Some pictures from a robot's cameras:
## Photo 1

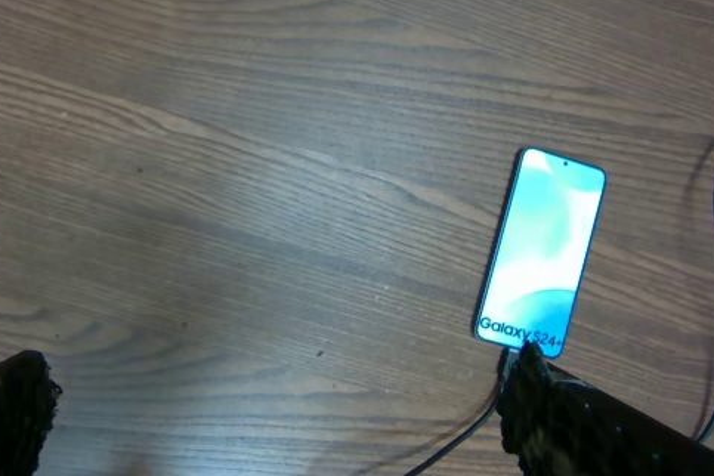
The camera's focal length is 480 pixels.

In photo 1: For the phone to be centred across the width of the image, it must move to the left.
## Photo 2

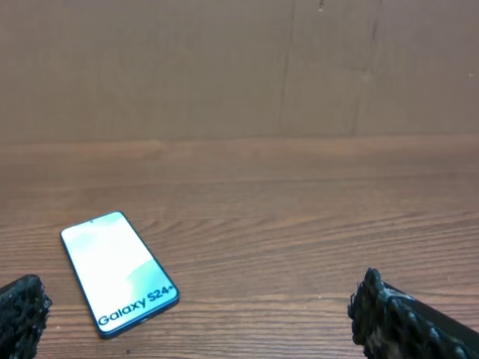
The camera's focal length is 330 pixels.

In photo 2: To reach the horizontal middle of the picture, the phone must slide right.
